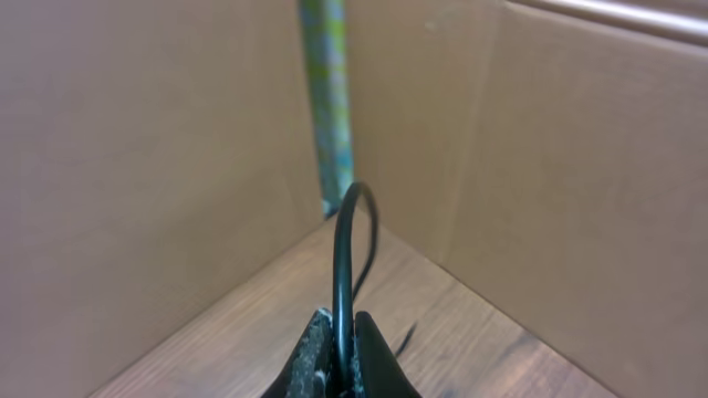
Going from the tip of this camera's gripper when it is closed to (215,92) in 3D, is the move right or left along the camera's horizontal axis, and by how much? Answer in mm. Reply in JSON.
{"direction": "left", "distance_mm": 157}

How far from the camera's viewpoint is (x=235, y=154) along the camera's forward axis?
0.476 meters

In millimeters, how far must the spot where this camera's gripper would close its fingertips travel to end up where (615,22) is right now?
315

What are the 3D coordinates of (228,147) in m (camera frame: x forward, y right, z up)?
(0.464, -0.158, 0.065)

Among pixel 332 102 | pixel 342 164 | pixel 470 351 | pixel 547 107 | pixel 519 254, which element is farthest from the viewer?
pixel 342 164

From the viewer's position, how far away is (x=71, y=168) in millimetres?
349

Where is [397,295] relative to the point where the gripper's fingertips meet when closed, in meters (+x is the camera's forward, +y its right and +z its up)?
(0.489, 0.077, -0.125)

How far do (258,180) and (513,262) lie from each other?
1.232ft

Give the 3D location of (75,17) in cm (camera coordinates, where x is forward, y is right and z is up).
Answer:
(29.5, -22.8, 15.0)

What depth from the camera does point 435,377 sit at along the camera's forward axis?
0.493 meters

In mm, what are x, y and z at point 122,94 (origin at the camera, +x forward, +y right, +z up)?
(347, -223, 101)

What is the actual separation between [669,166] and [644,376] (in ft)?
0.913

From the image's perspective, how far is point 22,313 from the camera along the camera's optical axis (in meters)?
0.385

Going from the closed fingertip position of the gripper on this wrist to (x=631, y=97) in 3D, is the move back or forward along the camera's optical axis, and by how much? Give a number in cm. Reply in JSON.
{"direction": "forward", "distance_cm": 19.1}

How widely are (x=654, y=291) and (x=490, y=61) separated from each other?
282mm

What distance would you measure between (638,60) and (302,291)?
0.517 meters

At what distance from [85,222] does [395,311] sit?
42.8 cm

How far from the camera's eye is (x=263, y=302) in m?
0.593

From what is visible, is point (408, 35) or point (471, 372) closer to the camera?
point (408, 35)

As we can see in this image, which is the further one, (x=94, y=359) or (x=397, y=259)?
(x=397, y=259)

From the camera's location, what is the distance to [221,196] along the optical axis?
495mm

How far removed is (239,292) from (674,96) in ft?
1.961

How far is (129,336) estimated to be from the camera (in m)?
0.504

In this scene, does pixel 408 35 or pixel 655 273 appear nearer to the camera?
pixel 655 273

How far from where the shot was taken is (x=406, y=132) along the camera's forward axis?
0.509m

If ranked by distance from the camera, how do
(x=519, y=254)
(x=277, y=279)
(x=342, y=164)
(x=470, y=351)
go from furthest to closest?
1. (x=342, y=164)
2. (x=277, y=279)
3. (x=470, y=351)
4. (x=519, y=254)

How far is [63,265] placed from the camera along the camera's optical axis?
1.280 feet
